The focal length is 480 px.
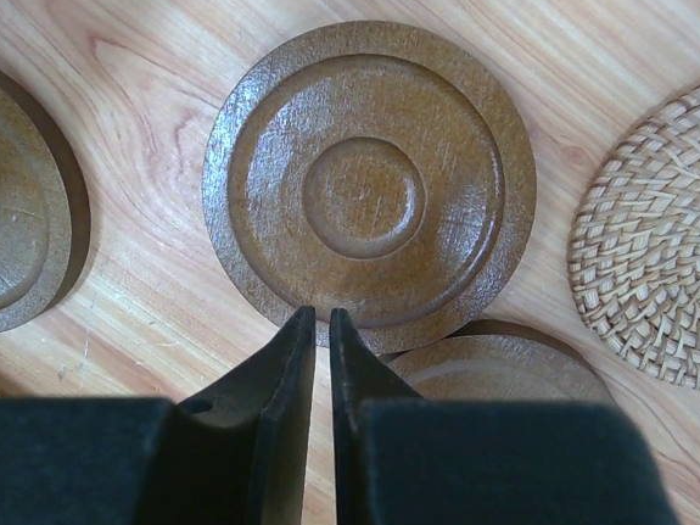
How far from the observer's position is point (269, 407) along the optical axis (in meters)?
0.074

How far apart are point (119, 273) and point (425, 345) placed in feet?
0.402

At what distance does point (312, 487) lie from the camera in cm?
20.9

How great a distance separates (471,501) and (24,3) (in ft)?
0.667

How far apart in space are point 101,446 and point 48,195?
171mm

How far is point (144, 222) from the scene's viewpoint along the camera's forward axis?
179 mm

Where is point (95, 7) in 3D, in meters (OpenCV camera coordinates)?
(-0.086, -0.086, 0.155)

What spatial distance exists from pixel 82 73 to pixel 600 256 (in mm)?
189

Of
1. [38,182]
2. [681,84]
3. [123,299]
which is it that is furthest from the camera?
[123,299]

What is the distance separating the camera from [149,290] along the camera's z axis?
0.616 ft

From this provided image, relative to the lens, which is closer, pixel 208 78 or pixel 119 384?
pixel 208 78

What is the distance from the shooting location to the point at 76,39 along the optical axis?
160 millimetres

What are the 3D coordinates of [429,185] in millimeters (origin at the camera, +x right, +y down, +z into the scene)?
(25, -25, 153)

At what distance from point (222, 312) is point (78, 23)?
11.4 centimetres

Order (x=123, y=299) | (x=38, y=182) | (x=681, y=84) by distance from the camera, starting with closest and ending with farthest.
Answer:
(x=681, y=84)
(x=38, y=182)
(x=123, y=299)

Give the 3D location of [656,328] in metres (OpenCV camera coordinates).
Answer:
(0.106, 0.023, 0.163)

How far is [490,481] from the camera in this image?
1.19 inches

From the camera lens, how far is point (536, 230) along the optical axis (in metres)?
0.163

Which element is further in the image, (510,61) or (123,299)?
(123,299)

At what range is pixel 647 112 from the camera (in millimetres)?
147

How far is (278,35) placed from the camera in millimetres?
152

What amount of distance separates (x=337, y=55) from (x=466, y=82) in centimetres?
4.0

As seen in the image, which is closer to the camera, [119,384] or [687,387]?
[687,387]
